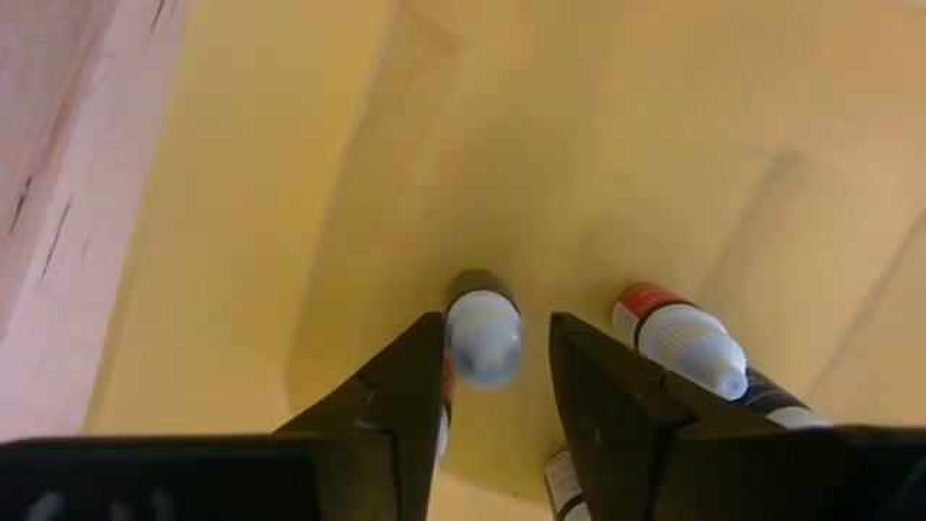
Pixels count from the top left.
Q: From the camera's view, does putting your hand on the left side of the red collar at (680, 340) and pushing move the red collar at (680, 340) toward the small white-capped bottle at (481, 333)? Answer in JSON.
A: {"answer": "no"}
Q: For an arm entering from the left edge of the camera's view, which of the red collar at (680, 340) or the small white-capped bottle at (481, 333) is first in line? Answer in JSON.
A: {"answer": "the small white-capped bottle"}
